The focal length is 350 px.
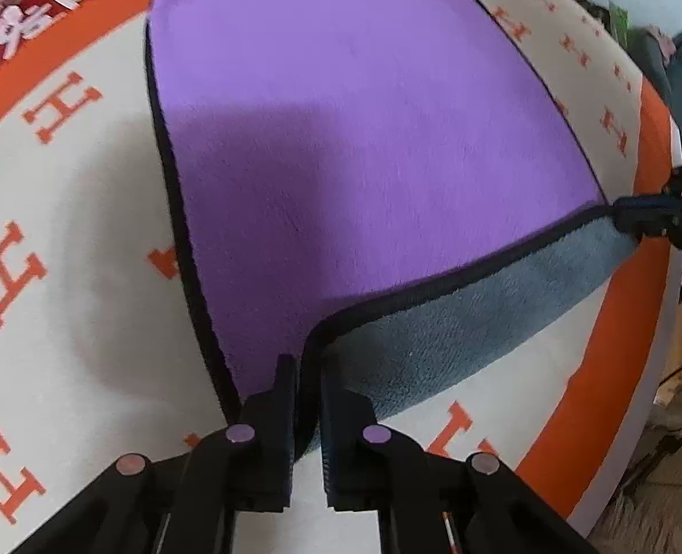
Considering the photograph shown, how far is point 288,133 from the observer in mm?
158

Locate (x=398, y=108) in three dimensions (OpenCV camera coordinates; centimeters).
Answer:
(3.4, -9.3, 17.8)

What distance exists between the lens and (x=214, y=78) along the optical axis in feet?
0.51

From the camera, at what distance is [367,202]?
16.0cm

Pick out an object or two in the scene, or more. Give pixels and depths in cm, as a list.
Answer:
- purple towel (348, 118): 16.8 cm
- grey strip (473, 324): 15.3 cm

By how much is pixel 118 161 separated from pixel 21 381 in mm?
120

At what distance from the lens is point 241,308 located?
0.449ft

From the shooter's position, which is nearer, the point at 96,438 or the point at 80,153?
the point at 96,438

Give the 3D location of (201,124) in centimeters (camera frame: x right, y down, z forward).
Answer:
(-6.6, -7.4, 14.9)

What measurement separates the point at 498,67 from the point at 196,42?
0.700 ft

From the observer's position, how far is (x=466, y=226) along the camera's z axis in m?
0.17

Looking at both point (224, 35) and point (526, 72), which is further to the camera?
point (526, 72)

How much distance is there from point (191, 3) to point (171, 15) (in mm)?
18

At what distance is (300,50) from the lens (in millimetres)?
173

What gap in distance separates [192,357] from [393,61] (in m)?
0.20

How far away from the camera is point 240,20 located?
0.17m

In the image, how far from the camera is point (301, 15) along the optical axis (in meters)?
0.18

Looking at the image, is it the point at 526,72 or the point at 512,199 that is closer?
the point at 512,199
